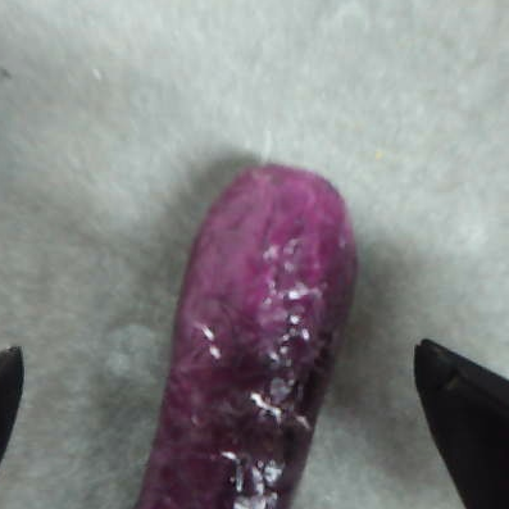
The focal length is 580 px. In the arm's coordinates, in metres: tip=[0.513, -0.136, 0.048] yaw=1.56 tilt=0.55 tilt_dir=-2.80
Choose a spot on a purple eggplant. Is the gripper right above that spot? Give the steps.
Purple eggplant: at (264, 304)
Going straight down, the gripper lands at: (221, 362)
Offset right in the image ≈ 0.011 m
Offset up in the image ≈ 0.012 m
Image right, in the arm's axes = (cos(yaw), sin(yaw)) = (cos(1.56), sin(1.56)) = (0.011, 1.000)
Image up, in the arm's axes = (-sin(yaw), cos(yaw)) = (-1.000, 0.011)
Move = offset right · image right + offset up · image up = 0.011 · (0.011, 1.000) + 0.012 · (-1.000, 0.011) = (-0.012, 0.011) m
New position = tip + move = (0.513, -0.136) + (-0.012, 0.011) = (0.501, -0.125) m
Length of the move = √((-0.012)² + 0.011²) = 0.016 m
Lined up (within 0.02 m)? 0.016 < 0.02, so yes
